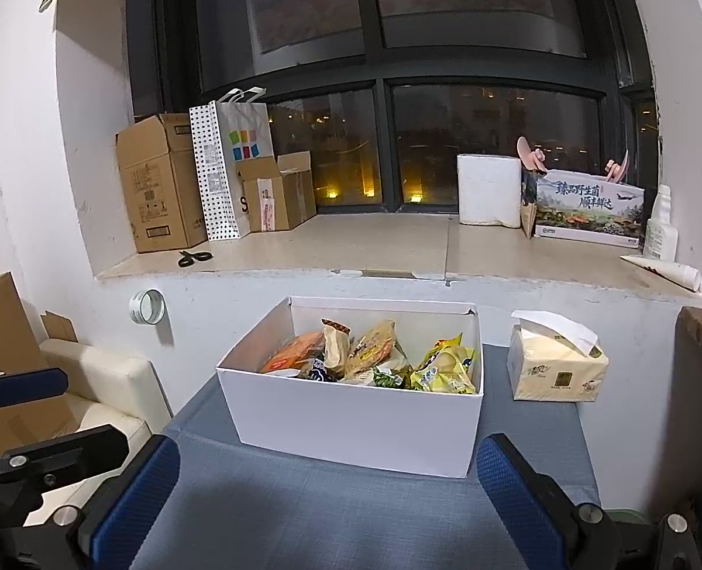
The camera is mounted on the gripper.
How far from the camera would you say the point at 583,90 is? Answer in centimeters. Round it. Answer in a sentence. The distance from the camera to the point at 583,90 is 78 cm.
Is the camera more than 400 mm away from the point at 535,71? yes
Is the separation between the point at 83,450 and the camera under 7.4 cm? no
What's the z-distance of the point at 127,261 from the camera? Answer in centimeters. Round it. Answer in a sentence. From where the picture was taken, the point at 127,261 is about 90 cm away.
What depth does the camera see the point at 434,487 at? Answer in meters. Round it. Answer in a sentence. The range from the camera to the point at 434,487 is 0.33 m.
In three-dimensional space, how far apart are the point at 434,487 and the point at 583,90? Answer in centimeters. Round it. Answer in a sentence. Going straight from the point at 434,487 to the point at 583,90 covers 109 cm.
